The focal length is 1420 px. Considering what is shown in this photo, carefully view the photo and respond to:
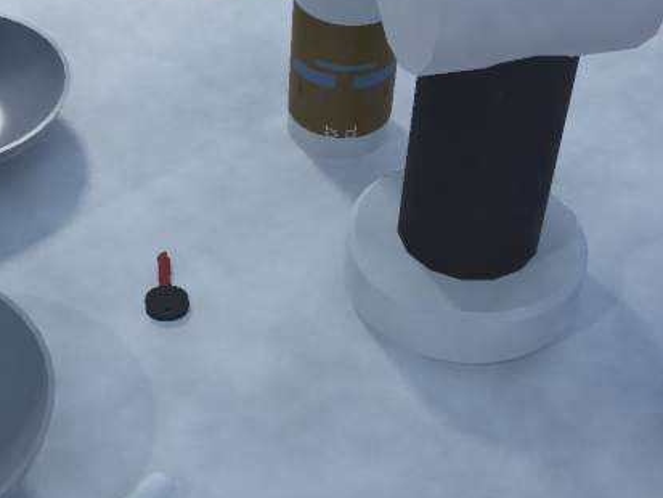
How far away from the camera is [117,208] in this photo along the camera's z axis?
2.501ft

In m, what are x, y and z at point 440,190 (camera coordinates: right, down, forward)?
(0.050, -0.027, 0.658)

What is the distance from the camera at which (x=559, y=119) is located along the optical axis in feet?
2.10

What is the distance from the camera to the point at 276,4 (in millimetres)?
912

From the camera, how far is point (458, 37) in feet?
1.87

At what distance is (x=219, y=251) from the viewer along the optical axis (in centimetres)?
74.3

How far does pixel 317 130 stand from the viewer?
2.601 ft

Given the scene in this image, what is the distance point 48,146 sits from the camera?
31.34 inches

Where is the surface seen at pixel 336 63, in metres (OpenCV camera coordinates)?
(0.003, -0.098, 0.758)

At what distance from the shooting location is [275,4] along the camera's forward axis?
912 millimetres

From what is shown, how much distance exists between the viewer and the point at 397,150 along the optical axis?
2.664 ft
